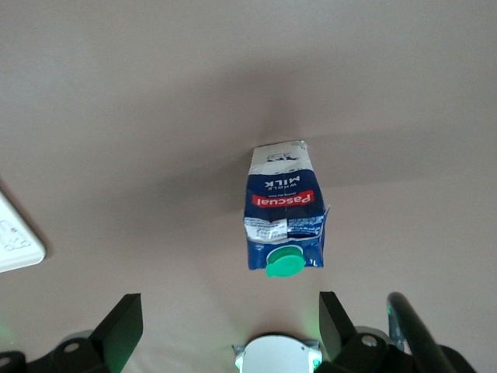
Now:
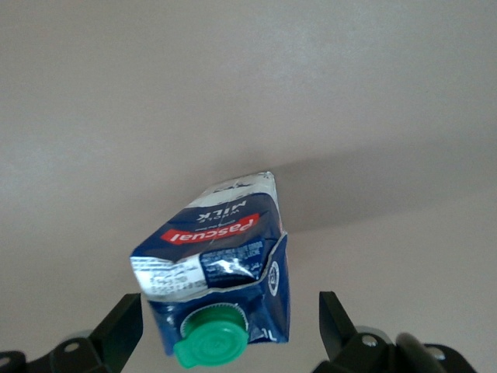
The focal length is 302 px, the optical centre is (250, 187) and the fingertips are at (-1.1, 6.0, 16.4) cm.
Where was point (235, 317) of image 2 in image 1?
[299, 253]
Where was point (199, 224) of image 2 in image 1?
[268, 191]
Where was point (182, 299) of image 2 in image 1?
[273, 242]
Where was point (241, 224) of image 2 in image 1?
[301, 196]
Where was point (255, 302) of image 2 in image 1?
[311, 246]
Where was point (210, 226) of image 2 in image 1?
[278, 194]
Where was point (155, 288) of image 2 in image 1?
[258, 236]
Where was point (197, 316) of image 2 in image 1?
[279, 251]
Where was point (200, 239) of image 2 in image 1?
[276, 205]
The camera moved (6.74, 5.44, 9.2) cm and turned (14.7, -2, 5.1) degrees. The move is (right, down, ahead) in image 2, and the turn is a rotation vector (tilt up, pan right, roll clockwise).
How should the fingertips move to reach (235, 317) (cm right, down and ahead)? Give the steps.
Match in image 1: (299, 253)
Lens distortion: small
Without the rotation = (299, 253) rotated by (-14.7, 2, -5.1) degrees = (325, 336)
Parallax in x = 325 - 235 = 90 px
Pixels from centre = 325 - 250 = 75 px
Depth = (focal length * move right - pixels from centre * move ahead) / parallax = (302 * 6.74 - 75 * 9.2) / 90 = (2035.48 - 690) / 90 = 1345.48 / 90 = 14.9 cm
Right of the camera = (x - centre x) * depth / focal length = (235 - 250) * 14.9 / 302 = -0.7 cm
Down from the camera = (y - centre y) * depth / focal length = (317 - 187) * 14.9 / 302 = 6.4 cm
From the fingertips = (right, down, depth) - fingertips = (-0.7, 6.4, 14.9) - (-1.1, 6.0, 16.4) = (0.4, 0.4, -1.5) cm
If I closed now, would that point be between the fingertips? yes
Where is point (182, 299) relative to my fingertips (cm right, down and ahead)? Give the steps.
Match in image 1: (273, 242)
Lens distortion: small
Without the rotation = (273, 242) rotated by (-14.7, 2, -5.1) degrees = (295, 325)
Parallax in x = 295 - 182 = 113 px
Pixels from centre = 295 - 250 = 45 px
Depth = (focal length * move right - pixels from centre * move ahead) / parallax = (302 * 6.74 - 45 * 9.2) / 113 = (2035.48 - 414) / 113 = 1621.48 / 113 = 14.3 cm
Right of the camera = (x - centre x) * depth / focal length = (182 - 250) * 14.3 / 302 = -3.2 cm
Down from the camera = (y - centre y) * depth / focal length = (299 - 187) * 14.3 / 302 = 5.3 cm
From the fingertips = (right, down, depth) - fingertips = (-3.2, 5.3, 14.3) - (-1.1, 6.0, 16.4) = (-2.1, -0.7, -2.1) cm
If I closed now, would that point be between the fingertips? maybe
